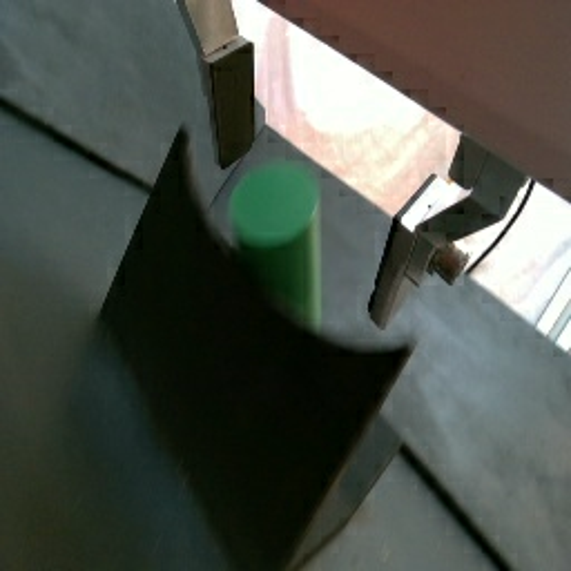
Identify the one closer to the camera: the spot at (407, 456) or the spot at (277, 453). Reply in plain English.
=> Pretty sure it's the spot at (277, 453).
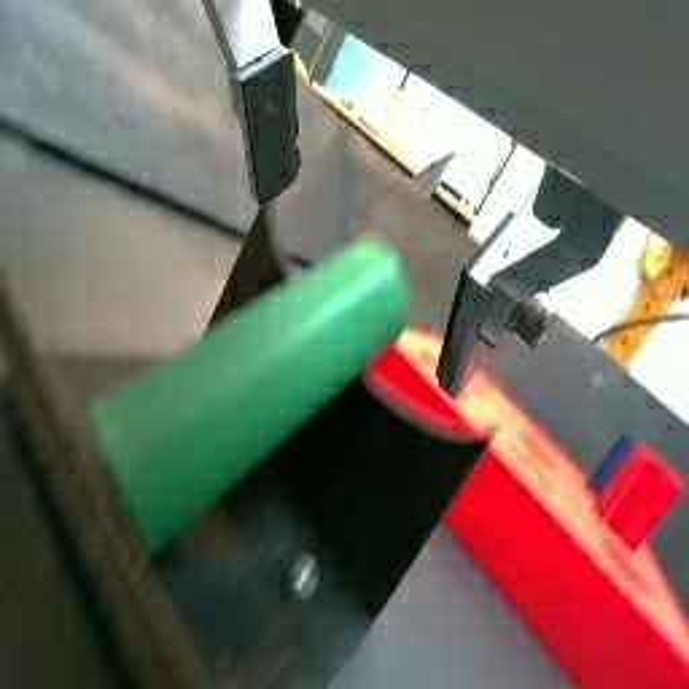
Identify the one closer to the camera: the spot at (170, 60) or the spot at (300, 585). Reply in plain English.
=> Pretty sure it's the spot at (300, 585).
